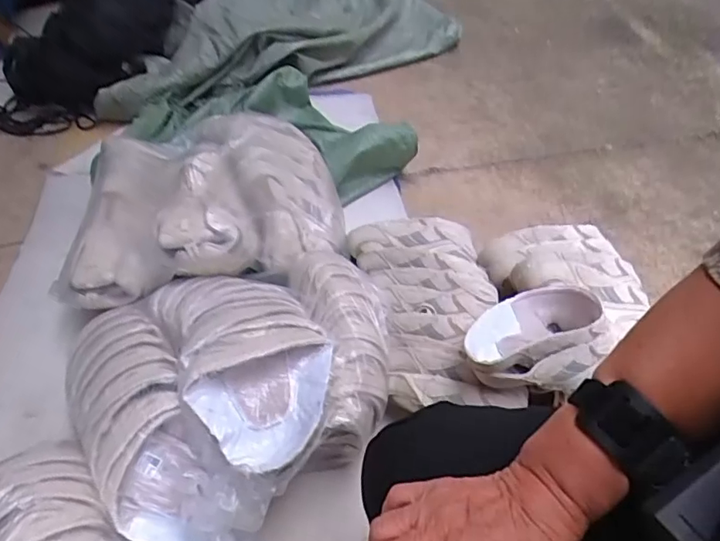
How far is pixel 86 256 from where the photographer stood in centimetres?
86.2

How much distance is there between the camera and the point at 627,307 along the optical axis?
2.634 ft

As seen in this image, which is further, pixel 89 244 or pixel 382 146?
pixel 382 146

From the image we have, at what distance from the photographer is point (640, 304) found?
809 millimetres

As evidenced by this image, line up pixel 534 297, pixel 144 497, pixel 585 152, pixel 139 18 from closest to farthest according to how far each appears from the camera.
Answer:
pixel 144 497
pixel 534 297
pixel 585 152
pixel 139 18

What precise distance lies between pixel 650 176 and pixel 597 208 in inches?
7.19

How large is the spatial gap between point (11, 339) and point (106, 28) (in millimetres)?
984

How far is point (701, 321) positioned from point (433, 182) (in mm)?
927

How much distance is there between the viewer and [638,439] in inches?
11.34

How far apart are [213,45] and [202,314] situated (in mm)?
922

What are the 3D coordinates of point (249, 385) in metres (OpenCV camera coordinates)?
(-0.138, 0.142, 0.661)

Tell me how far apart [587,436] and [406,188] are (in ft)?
3.069

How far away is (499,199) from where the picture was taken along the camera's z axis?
45.75 inches

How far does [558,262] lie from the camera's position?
2.678ft

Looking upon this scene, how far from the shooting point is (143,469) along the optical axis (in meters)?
0.676

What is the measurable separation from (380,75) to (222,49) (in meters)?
0.433

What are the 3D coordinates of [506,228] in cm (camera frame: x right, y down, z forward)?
(30.5, -8.8, 110.9)

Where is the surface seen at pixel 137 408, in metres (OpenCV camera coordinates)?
(-0.278, 0.173, 0.666)

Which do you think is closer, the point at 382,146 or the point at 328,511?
the point at 328,511

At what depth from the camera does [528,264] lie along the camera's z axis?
80.8 cm

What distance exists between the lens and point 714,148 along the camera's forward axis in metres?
1.294

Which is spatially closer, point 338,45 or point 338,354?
point 338,354

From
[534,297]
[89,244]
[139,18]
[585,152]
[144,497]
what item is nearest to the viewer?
[144,497]
